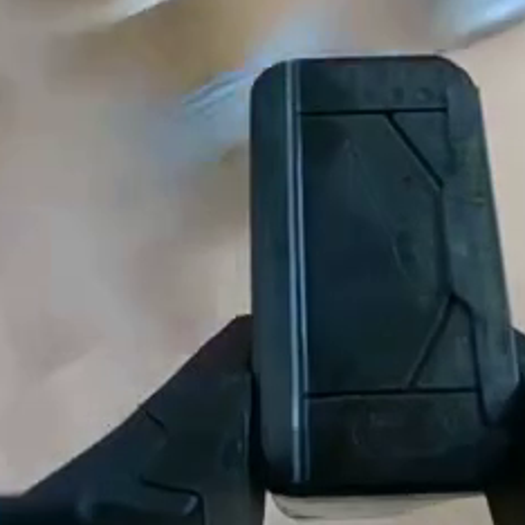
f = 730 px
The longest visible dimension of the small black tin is 5.4 centimeters.
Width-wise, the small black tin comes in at 3.0 centimeters.
